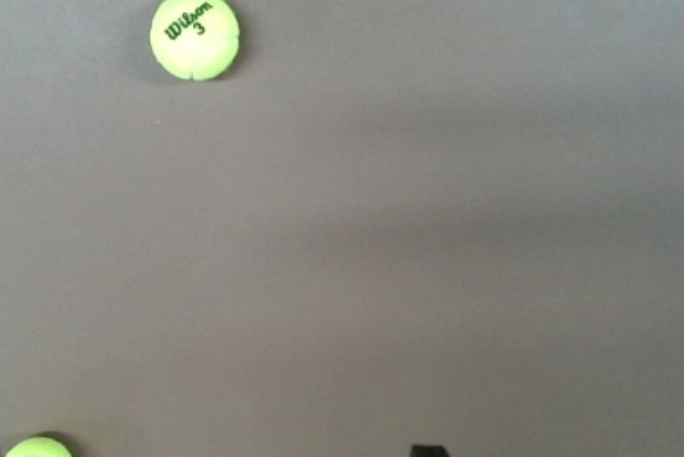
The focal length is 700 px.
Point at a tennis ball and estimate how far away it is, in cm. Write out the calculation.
Location: (194, 34)
Edge pixels: (151, 34), (239, 34)
Apparent size = 239 - 151 = 88 px
Physical size ~ 6.6 cm
Depth = focal length * physical size / apparent size = 700 * 6.6 / 88 = 52.5 cm
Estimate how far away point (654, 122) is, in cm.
59.0
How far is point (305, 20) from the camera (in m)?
0.571
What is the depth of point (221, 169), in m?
0.602
